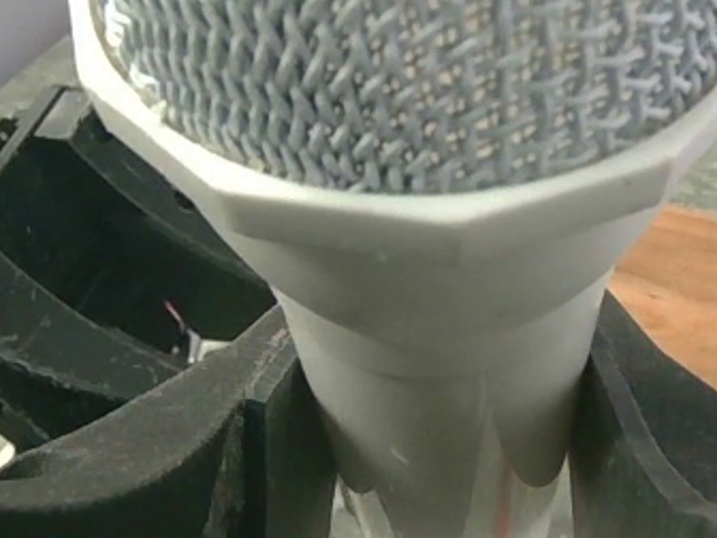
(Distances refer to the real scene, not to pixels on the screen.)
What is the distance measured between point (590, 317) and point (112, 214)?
0.687 feet

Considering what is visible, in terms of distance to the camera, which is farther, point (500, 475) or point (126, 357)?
point (126, 357)

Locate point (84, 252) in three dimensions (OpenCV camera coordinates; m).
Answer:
(-0.077, -0.005, 0.277)

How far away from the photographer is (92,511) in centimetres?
5.7

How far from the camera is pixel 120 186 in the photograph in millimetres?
268

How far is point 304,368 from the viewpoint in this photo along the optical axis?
4.24 inches

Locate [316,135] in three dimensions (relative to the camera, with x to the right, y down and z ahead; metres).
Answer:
(-0.003, -0.009, 0.065)

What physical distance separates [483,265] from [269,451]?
0.116ft

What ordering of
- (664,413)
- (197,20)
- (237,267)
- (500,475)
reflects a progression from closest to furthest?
(197,20) → (664,413) → (500,475) → (237,267)

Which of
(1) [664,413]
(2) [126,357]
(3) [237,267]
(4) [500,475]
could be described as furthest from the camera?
(3) [237,267]

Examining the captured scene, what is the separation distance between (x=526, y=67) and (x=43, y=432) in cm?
22.8

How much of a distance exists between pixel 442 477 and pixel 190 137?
0.057 metres

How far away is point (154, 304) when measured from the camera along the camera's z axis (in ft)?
0.999

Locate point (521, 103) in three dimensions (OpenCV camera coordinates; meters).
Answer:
(0.011, -0.011, 0.062)

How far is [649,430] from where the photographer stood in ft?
0.265

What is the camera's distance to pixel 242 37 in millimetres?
62

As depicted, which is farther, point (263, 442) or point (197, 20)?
point (263, 442)

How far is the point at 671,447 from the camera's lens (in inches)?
3.00

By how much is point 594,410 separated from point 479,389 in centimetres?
1.3

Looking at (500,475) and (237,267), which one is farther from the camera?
(237,267)

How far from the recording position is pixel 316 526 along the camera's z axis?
121 millimetres

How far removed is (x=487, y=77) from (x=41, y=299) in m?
0.205

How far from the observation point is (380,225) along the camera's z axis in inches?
2.61
